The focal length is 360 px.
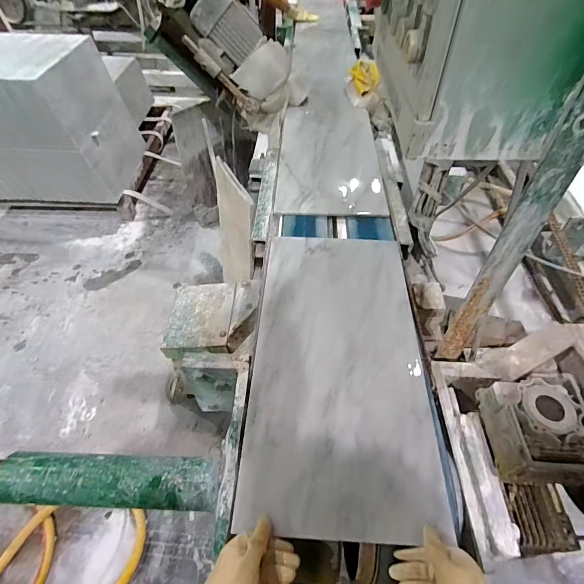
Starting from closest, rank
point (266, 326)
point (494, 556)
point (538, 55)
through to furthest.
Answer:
1. point (538, 55)
2. point (494, 556)
3. point (266, 326)

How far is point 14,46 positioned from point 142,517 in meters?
1.914

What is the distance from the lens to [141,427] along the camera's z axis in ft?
4.200

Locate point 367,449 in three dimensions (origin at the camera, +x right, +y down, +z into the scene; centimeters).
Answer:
(11.7, 24.4, 55.9)

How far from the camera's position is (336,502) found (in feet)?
1.664

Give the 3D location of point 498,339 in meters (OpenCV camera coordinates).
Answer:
(0.491, 0.114, 0.854)

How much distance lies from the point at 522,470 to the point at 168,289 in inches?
59.51

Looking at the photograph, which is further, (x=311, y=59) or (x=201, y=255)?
(x=201, y=255)

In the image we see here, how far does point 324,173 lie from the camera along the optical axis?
104.7cm

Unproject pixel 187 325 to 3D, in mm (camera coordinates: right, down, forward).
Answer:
(-340, 107, 1163)

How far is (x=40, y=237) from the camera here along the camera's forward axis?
177.2 cm

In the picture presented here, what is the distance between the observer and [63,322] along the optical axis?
5.045 ft

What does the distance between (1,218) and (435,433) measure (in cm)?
218.1

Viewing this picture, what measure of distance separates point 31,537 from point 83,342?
678 millimetres

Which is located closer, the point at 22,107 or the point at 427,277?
the point at 427,277

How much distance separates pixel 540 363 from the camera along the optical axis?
2.602 feet

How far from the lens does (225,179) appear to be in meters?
1.173

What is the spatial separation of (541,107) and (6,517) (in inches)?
60.86

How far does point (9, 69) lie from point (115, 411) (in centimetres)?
138.5

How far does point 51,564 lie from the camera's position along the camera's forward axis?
99.0 centimetres

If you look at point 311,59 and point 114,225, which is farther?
point 114,225

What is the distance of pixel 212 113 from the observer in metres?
1.692

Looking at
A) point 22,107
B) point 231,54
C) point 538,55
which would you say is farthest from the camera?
point 22,107
